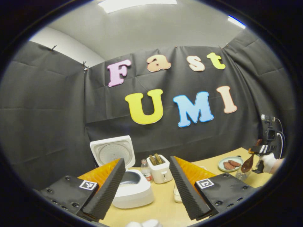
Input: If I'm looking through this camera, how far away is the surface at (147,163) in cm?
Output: Roughly 63.6 centimeters from the viewpoint.
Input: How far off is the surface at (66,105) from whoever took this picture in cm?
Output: Roughly 78.1 centimeters from the viewpoint.
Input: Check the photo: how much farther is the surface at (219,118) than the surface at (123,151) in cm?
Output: The gap is 26.8 centimeters.
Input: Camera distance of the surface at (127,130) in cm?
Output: 97.7 centimeters from the camera.
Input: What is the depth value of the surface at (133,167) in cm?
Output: Roughly 94.6 centimeters from the viewpoint.
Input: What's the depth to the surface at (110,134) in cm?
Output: It's 98.5 centimeters away.
